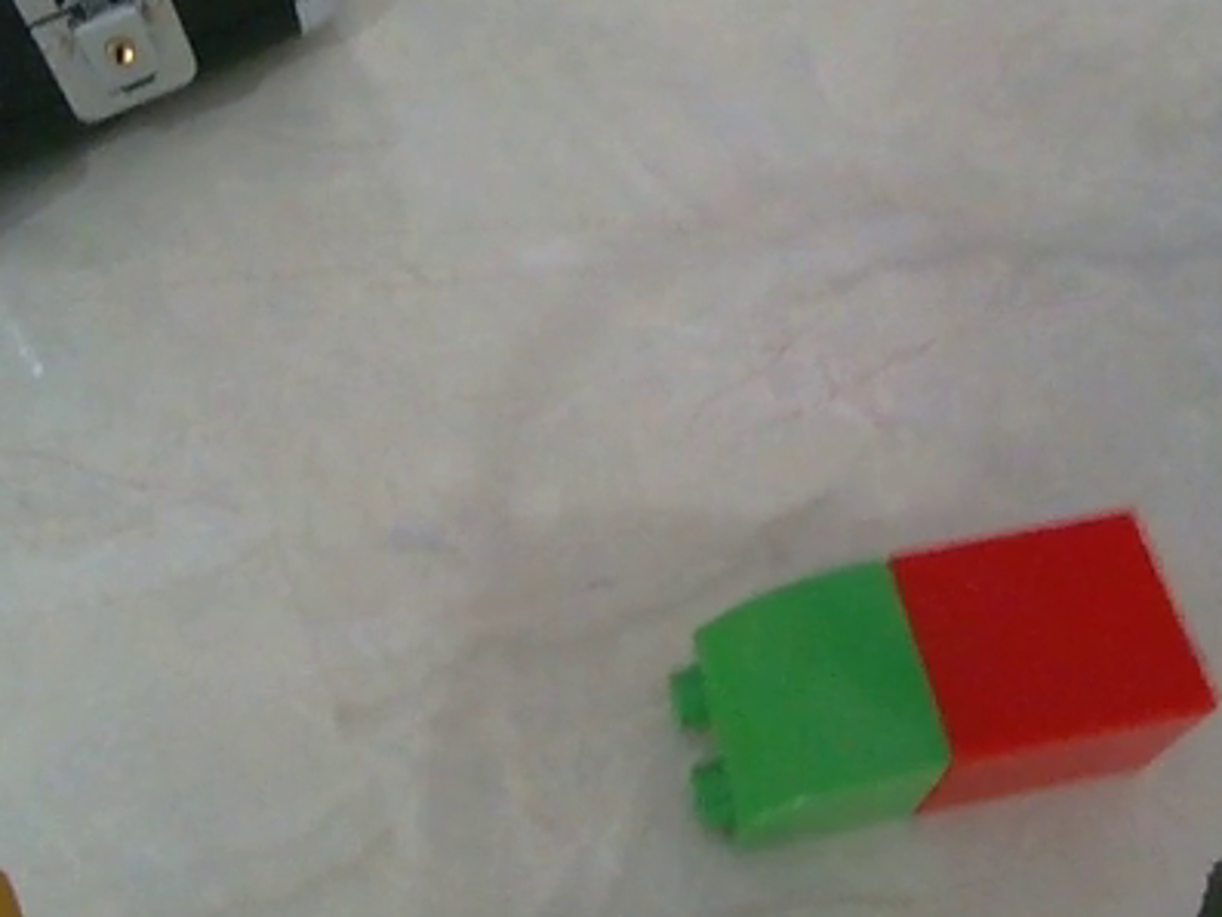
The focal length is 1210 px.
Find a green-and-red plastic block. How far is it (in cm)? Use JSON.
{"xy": [961, 672], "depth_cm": 16.9}
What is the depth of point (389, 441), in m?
0.230
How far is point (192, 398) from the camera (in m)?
0.237
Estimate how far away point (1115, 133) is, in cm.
25.9
